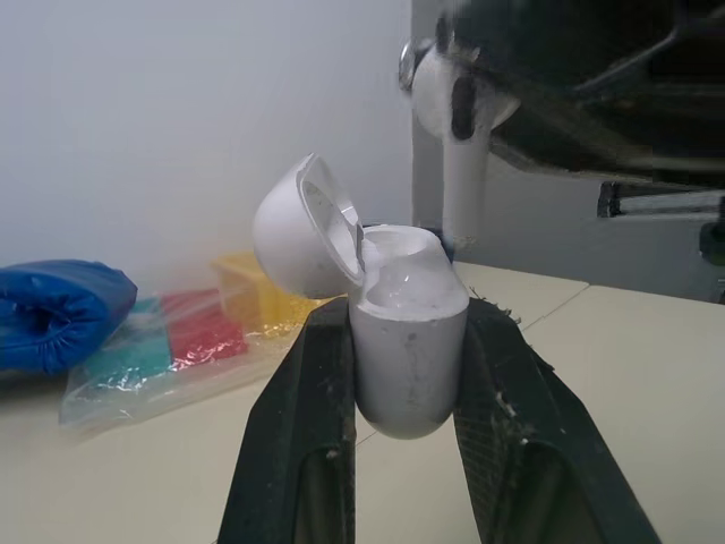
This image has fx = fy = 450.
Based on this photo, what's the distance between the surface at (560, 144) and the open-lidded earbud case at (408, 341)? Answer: 3.8cm
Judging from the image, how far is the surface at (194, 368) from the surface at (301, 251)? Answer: 34.3cm
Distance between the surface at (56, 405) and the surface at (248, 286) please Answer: 19.8cm
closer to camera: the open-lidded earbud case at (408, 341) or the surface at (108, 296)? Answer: The open-lidded earbud case at (408, 341)
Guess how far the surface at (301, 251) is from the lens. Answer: 7.1cm
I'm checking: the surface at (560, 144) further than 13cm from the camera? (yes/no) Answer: No
